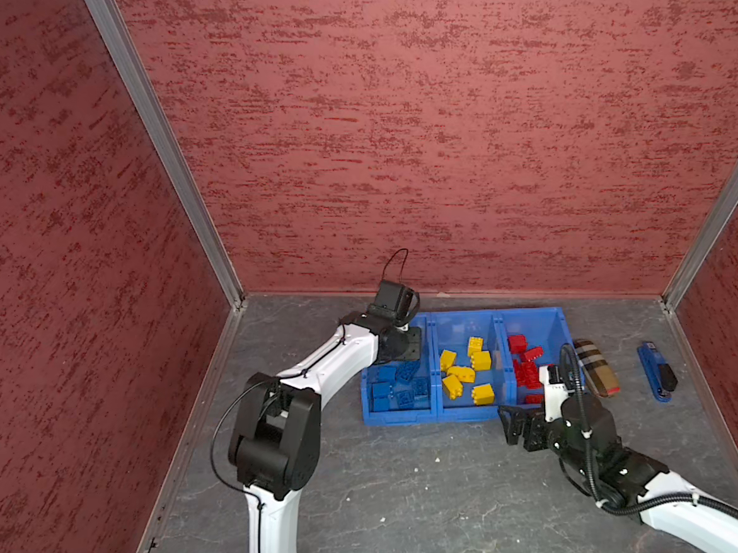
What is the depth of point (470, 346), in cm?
108.5
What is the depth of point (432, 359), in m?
0.97
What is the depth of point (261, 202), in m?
1.05
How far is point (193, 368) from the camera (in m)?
1.07
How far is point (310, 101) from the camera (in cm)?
86.7
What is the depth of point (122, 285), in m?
0.83
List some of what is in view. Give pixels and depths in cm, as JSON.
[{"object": "yellow lego brick", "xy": [484, 394], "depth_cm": 100.8}, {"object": "yellow lego brick centre pile", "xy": [480, 360], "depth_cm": 106.5}, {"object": "yellow lego brick", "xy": [464, 374], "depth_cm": 105.2}]
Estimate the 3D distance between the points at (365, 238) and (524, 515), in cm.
72.4
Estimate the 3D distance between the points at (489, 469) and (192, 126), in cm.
92.0
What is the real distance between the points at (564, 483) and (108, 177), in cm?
101.2
